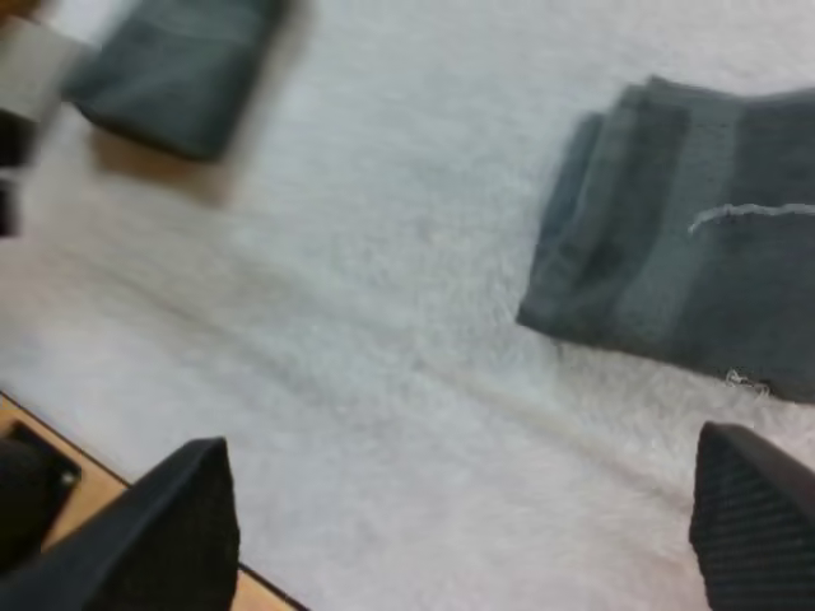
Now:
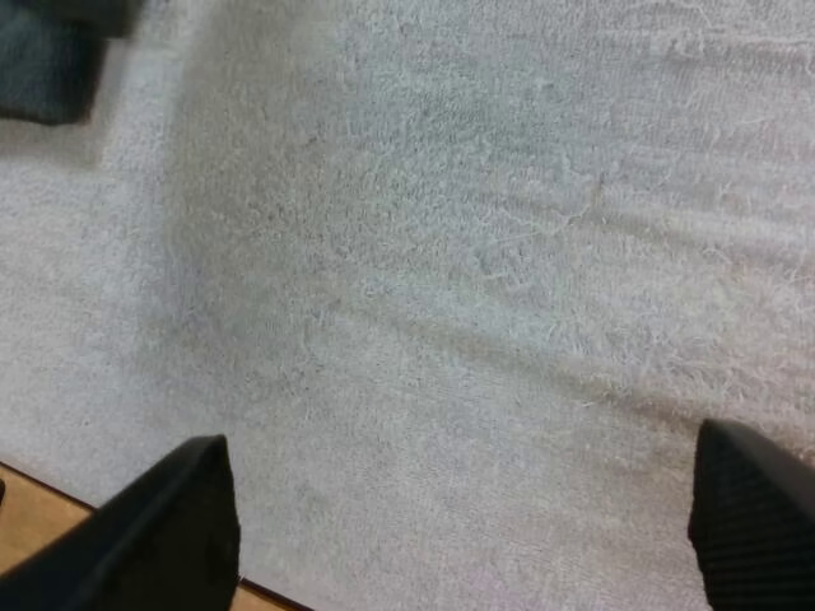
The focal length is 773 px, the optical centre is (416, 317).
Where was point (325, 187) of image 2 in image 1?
[425, 260]
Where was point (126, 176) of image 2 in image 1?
[251, 220]
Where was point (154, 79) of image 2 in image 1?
[292, 143]
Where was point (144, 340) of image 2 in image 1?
[238, 364]
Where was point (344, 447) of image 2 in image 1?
[403, 492]
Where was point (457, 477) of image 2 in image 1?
[504, 539]
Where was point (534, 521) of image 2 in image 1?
[570, 591]
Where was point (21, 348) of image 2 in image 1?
[125, 352]
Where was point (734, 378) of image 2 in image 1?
hidden
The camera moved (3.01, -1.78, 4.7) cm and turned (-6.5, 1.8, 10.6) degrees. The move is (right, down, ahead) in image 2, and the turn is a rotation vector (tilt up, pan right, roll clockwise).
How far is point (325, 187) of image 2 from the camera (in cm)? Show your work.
Same point in image 1: (425, 260)
Lens distortion: small
Without the rotation = (425, 260) rotated by (6.5, -1.8, -10.6) degrees = (382, 173)
Parallax in x = 382 - 325 = 57 px
Pixels from centre = 382 - 416 = -34 px
Depth = (focal length * move right - pixels from centre * move ahead) / parallax = (773 * 3.01 - (-34) * 4.7) / 57 = (2326.73 - (-159.8)) / 57 = 2486.53 / 57 = 43.6 cm
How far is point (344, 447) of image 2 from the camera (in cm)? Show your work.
Same point in image 1: (403, 492)
Lens distortion: small
Without the rotation = (403, 492) rotated by (6.5, -1.8, -10.6) degrees = (403, 404)
Parallax in x = 403 - 344 = 59 px
Pixels from centre = 403 - 416 = -13 px
Depth = (focal length * move right - pixels from centre * move ahead) / parallax = (773 * 3.01 - (-13) * 4.7) / 59 = (2326.73 - (-61.1)) / 59 = 2387.83 / 59 = 40.5 cm
